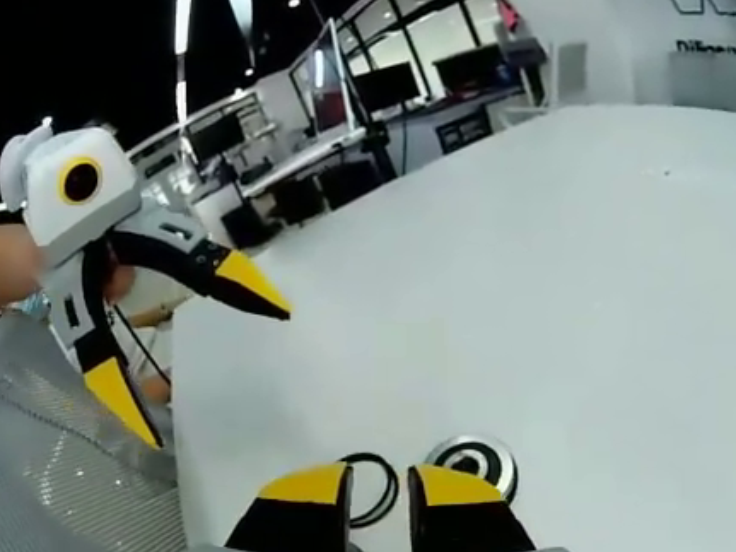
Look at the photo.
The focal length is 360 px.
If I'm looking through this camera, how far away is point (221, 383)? 29.1 centimetres
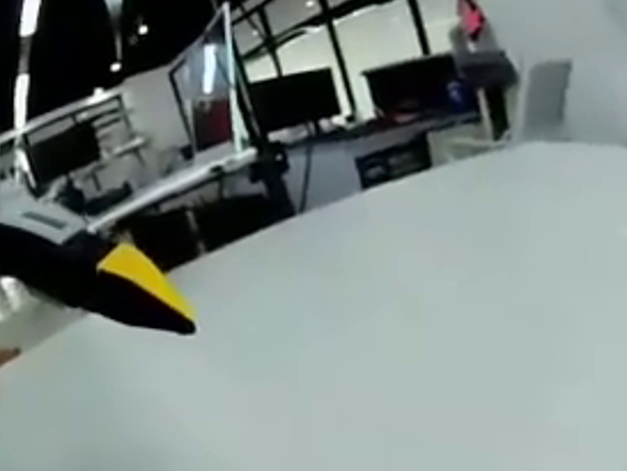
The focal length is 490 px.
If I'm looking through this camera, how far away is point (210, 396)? 28.9 centimetres
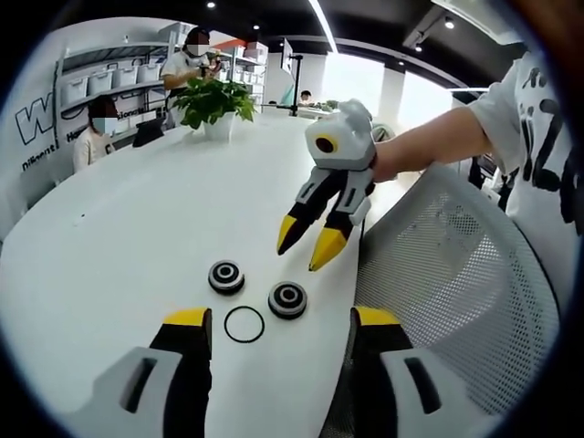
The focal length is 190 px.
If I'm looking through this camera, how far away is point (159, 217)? 30.4 centimetres
